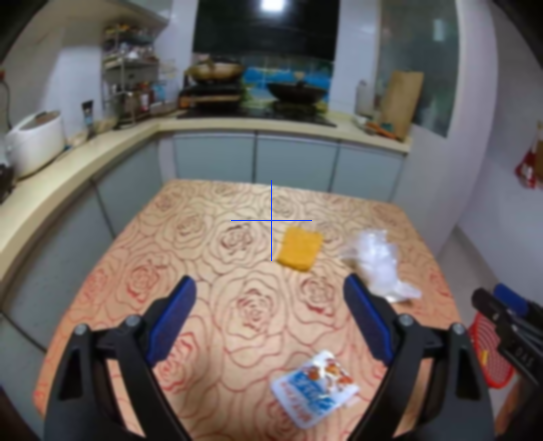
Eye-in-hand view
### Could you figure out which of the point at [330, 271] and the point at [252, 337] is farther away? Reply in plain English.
The point at [330, 271] is more distant.

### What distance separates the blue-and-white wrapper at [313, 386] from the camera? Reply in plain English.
170 mm or so.

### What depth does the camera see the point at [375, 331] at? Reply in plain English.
The depth is 71 mm.

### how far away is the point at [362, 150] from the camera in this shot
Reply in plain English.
I'd estimate 843 mm.

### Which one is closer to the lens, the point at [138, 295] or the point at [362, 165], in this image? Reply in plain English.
The point at [138, 295] is closer.

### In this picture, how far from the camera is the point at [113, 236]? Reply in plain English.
The point at [113, 236] sits about 519 mm away.

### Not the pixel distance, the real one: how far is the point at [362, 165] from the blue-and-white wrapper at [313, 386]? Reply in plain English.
About 926 mm, straight-line.

